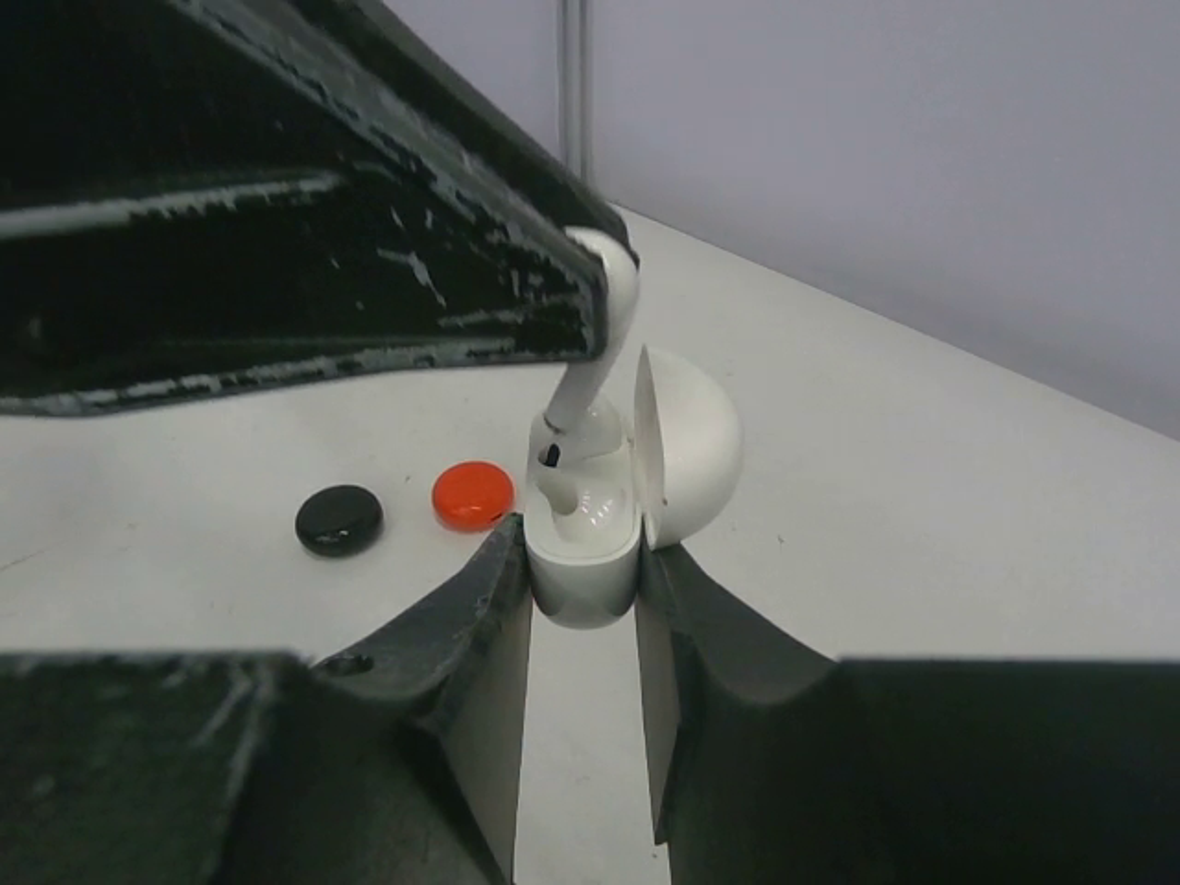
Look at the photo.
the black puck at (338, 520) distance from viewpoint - 40.5 centimetres
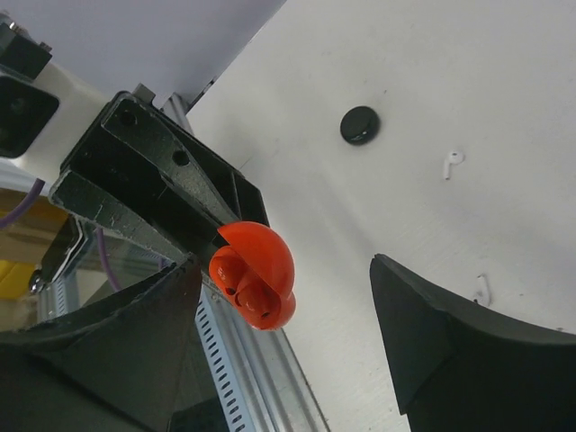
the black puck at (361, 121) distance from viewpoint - 41.6 centimetres
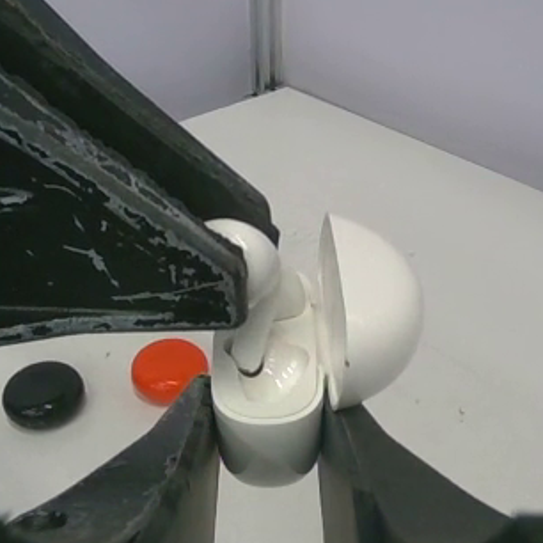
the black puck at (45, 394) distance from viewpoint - 41.4 centimetres
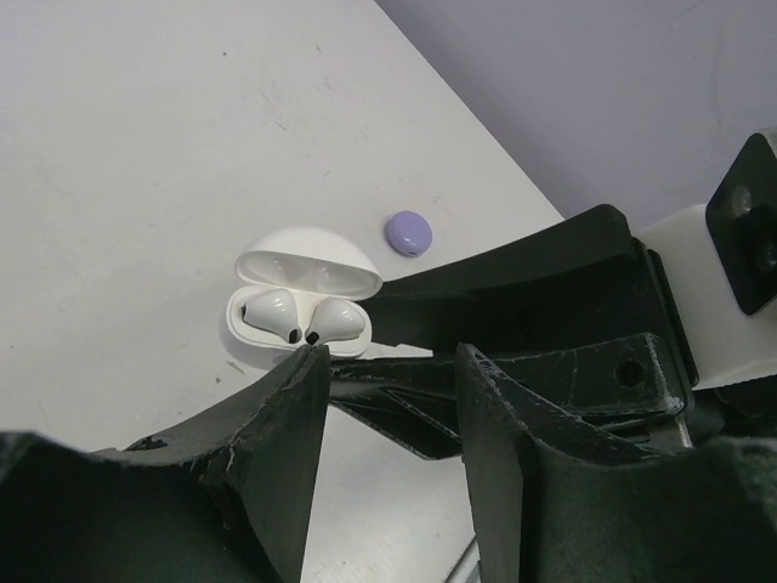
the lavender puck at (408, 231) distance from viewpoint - 48.9 centimetres
